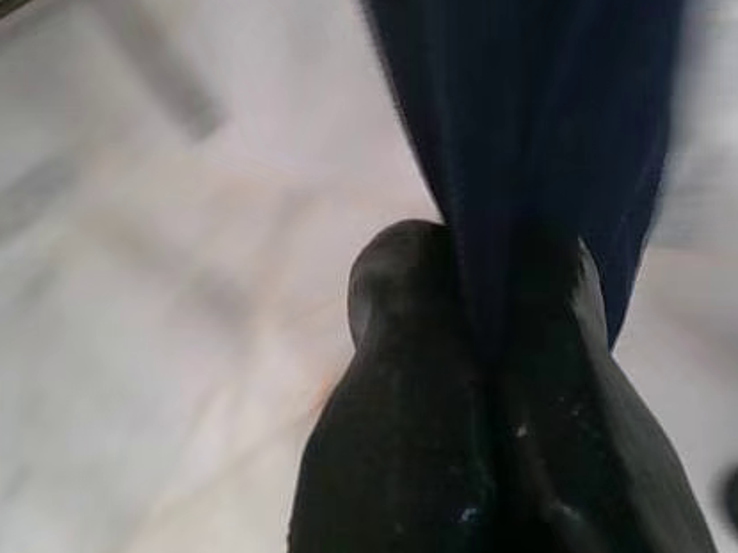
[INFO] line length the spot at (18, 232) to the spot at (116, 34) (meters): 0.284
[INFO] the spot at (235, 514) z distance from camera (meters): 0.833
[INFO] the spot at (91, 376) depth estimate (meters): 0.897
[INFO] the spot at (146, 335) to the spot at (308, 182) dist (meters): 0.270
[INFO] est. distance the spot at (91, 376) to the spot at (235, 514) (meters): 0.248
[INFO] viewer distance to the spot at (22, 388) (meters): 0.928
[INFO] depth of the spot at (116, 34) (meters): 0.918
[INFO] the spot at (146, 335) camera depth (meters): 0.878
